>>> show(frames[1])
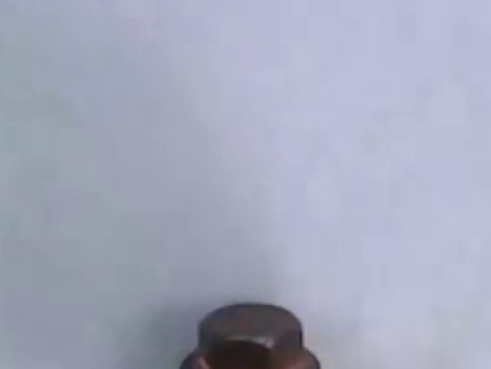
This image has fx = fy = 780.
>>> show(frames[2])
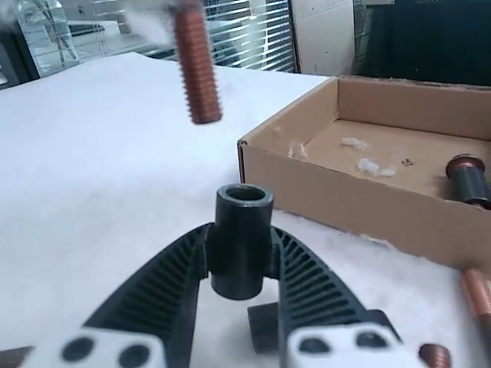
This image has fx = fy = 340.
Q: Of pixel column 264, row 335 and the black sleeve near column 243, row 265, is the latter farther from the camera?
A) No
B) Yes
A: A
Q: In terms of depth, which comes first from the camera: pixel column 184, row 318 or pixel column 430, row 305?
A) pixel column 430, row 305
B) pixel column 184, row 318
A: B
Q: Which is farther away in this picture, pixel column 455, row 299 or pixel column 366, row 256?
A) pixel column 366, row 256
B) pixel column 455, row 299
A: A
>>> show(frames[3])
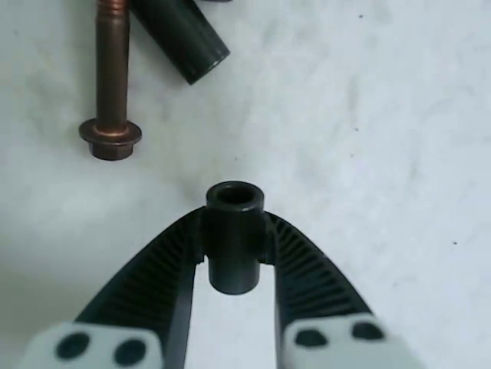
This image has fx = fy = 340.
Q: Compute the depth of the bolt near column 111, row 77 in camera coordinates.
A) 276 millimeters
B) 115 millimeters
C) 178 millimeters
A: B
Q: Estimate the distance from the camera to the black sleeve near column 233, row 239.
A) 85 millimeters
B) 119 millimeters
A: B
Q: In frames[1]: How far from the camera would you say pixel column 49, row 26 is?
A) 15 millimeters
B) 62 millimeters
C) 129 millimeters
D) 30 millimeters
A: C
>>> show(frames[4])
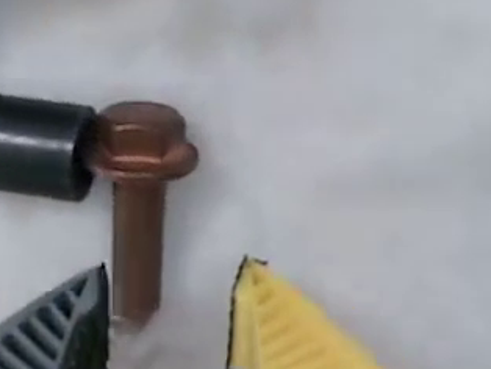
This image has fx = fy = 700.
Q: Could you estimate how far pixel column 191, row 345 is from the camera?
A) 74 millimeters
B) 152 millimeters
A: B
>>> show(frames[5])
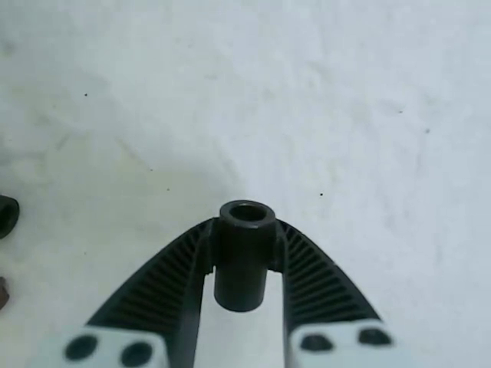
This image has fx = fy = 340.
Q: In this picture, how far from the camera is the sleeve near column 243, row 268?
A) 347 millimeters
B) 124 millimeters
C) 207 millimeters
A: B
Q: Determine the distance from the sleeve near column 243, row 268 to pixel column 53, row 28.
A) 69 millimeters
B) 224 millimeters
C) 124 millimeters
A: C
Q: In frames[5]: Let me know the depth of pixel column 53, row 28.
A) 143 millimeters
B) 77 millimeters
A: A
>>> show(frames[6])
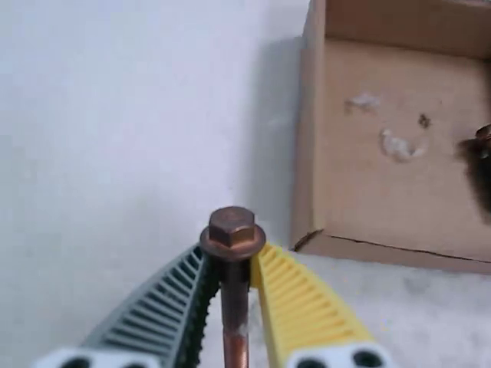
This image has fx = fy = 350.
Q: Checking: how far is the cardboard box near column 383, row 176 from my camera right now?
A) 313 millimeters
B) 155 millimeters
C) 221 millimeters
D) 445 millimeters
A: C
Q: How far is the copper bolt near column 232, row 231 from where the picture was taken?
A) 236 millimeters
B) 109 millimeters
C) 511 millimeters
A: B
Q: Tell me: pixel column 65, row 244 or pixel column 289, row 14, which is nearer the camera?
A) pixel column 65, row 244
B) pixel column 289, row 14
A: A
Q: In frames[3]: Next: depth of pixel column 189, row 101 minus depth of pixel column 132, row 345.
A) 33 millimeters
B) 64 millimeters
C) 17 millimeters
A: B
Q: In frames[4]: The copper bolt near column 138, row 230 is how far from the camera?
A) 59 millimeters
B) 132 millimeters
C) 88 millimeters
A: B
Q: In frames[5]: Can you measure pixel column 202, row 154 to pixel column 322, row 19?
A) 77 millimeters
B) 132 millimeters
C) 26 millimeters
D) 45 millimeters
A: A
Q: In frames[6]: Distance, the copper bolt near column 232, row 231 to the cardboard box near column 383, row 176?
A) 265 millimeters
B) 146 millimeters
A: B
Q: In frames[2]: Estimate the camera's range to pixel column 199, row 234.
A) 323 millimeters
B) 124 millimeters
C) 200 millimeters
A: B
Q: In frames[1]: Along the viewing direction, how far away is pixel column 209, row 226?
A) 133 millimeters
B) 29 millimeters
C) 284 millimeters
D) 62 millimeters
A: A
